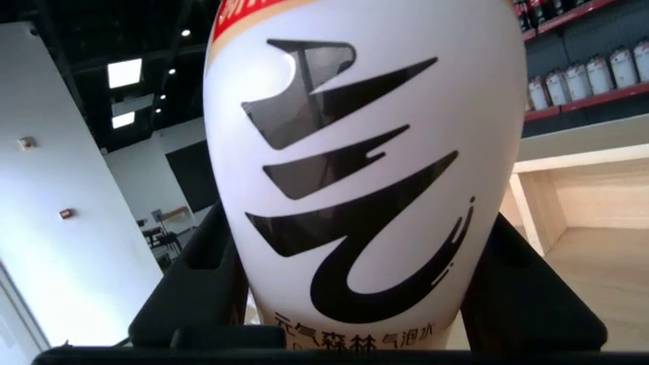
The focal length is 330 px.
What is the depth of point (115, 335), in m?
2.96
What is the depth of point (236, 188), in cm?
6.7
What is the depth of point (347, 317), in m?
0.07
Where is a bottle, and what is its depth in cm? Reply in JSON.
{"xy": [366, 172], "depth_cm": 5.8}
